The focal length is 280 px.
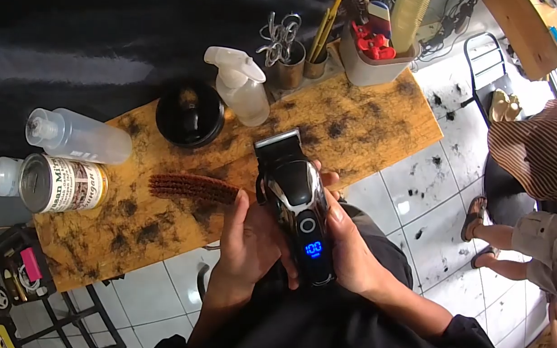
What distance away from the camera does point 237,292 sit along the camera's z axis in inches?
11.83

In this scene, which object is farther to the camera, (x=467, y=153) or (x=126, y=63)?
(x=467, y=153)

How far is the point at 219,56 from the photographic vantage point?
22.3 centimetres

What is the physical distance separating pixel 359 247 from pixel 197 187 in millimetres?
232

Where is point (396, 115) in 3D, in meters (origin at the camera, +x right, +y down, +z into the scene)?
(0.188, -0.090, 0.405)

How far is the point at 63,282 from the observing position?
0.40 m

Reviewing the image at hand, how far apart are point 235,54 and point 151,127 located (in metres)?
0.26

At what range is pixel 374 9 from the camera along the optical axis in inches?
10.39

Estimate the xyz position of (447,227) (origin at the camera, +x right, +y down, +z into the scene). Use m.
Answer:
(0.888, 0.279, 1.241)

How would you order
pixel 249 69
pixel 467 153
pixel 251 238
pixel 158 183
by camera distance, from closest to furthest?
pixel 249 69 → pixel 251 238 → pixel 158 183 → pixel 467 153

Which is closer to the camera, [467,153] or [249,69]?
[249,69]

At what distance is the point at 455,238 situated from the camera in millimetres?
1231

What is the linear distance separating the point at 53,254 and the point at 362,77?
2.096 feet

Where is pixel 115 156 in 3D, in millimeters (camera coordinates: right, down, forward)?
(-271, -28, 407)

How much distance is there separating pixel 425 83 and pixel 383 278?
1.41m

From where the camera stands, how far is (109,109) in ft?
1.17

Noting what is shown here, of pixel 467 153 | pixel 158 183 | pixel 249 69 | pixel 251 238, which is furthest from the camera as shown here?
pixel 467 153

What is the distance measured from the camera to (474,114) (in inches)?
47.89

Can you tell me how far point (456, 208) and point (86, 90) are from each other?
1.55 meters

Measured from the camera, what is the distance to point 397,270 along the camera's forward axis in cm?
43.1

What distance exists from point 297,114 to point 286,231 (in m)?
0.22

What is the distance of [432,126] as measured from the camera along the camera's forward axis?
15.87 inches
